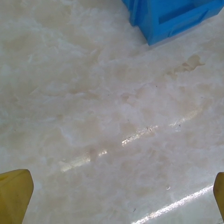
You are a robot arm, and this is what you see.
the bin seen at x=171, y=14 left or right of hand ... right
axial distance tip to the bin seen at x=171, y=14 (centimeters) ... 35.0
